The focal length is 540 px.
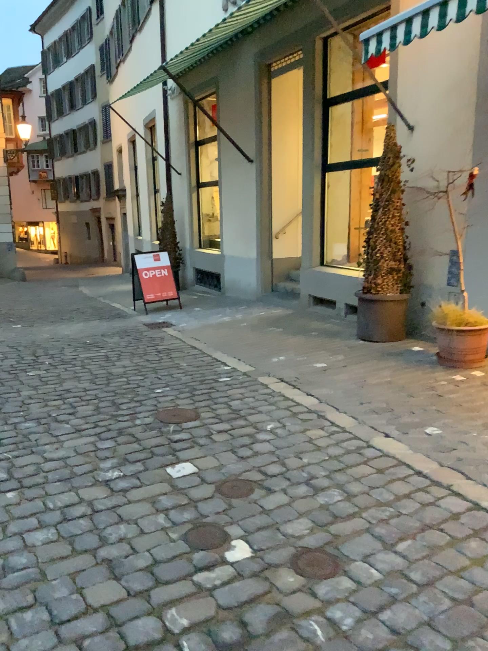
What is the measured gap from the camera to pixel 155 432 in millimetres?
3463

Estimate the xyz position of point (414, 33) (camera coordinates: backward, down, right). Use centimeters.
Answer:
(-363, -192, 115)

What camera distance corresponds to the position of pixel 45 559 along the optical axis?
2.16 metres

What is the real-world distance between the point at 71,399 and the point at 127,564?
218 centimetres

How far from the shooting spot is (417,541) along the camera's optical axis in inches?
89.4

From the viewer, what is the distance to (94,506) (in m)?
2.56

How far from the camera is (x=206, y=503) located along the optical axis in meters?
2.60

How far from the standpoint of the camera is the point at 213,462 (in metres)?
3.04

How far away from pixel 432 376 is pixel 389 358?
62 centimetres

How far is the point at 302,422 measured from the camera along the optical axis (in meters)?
3.63

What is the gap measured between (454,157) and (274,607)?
3.63 m

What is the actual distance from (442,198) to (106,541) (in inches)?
145

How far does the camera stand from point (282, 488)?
275 centimetres

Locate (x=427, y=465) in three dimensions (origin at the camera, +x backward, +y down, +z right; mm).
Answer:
(-2926, 798, 999)

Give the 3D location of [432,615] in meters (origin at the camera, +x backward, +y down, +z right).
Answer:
(-1.84, 1.01, 0.65)

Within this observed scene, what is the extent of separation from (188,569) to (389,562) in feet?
2.61

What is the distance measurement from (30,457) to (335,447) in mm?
1766

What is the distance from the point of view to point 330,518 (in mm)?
2461
